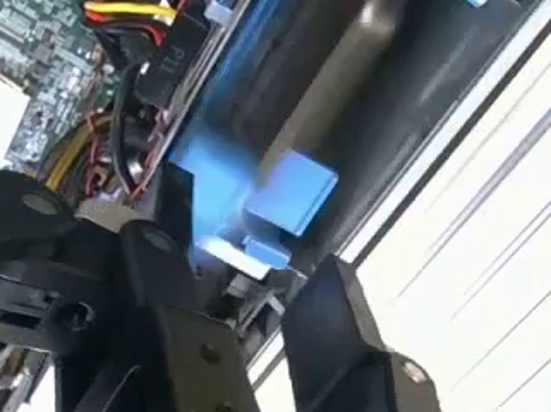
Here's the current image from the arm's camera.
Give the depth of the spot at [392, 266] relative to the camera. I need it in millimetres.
427 millimetres
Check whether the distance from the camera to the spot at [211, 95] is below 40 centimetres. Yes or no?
yes
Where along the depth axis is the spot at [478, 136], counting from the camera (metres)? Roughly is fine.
0.39 metres
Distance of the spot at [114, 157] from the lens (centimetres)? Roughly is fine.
29 centimetres
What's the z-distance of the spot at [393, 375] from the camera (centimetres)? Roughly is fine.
12 centimetres
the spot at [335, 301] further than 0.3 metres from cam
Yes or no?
no
